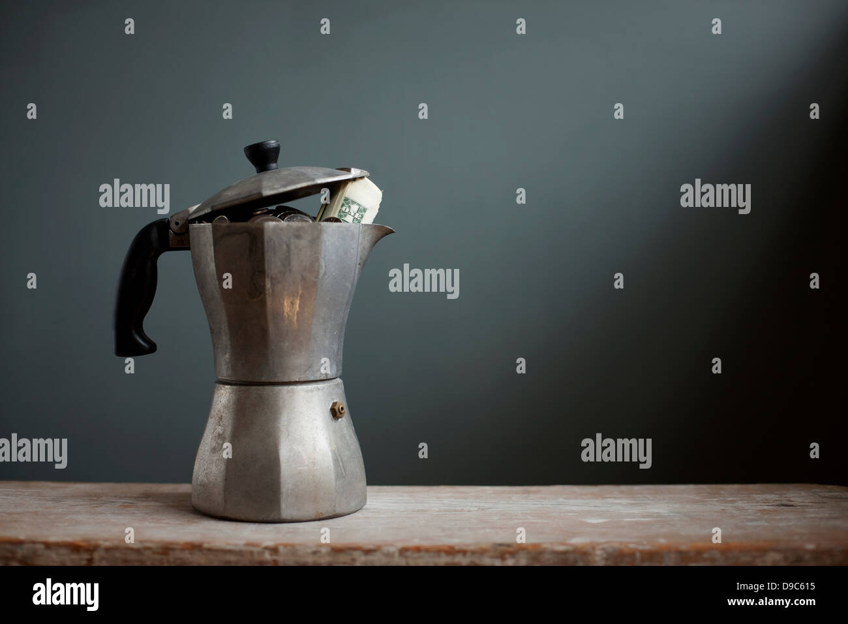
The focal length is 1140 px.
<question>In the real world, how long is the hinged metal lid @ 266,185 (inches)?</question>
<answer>roughly 4.8 inches</answer>
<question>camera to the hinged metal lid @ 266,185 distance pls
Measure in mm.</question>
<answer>roughly 679 millimeters</answer>
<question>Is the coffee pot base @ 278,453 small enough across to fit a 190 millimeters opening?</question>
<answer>yep</answer>
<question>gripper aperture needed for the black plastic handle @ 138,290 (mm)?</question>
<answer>roughly 24 millimeters</answer>
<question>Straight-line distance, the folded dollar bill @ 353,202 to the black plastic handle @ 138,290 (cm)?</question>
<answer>roughly 14.9 centimeters</answer>
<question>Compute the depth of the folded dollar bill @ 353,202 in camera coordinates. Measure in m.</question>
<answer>roughly 0.708 meters</answer>
